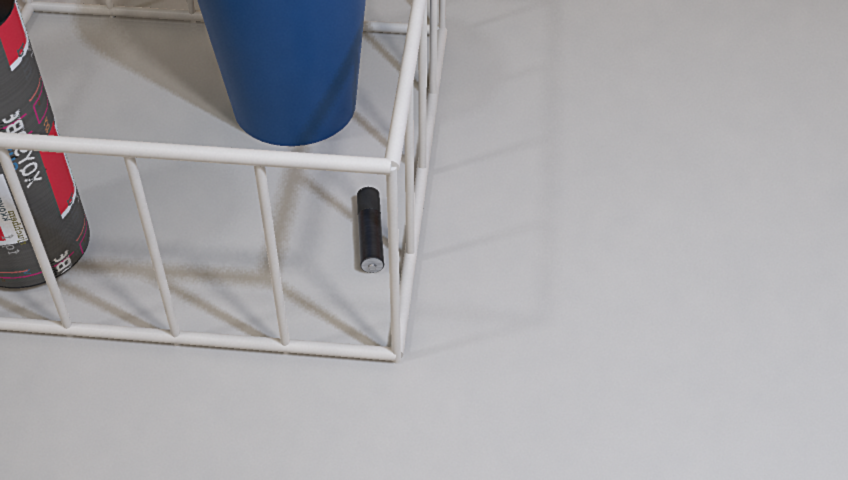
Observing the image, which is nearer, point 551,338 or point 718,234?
point 551,338

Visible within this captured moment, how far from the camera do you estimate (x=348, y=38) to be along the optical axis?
0.508 meters

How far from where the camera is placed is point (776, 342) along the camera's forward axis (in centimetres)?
46.3

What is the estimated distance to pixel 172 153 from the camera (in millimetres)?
378

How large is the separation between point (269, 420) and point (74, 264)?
4.74 inches

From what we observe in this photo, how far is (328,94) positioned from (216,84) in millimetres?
82

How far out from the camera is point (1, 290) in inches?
18.95

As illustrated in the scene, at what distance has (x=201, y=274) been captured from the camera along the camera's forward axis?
1.600ft

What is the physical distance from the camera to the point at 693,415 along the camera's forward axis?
0.438 meters

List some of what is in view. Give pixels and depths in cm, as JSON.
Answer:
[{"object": "battery", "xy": [370, 230], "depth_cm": 49.1}]

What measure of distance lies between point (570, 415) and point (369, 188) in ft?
0.469

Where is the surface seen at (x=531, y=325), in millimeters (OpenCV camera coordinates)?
(45, 36, 469)

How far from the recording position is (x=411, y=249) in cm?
48.5

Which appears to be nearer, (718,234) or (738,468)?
(738,468)

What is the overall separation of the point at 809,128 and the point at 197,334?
315 mm

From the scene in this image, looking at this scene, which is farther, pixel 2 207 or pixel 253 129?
pixel 253 129

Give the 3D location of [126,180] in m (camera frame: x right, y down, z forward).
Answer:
(-0.141, -0.028, 0.527)

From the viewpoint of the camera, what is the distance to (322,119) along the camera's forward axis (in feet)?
1.755
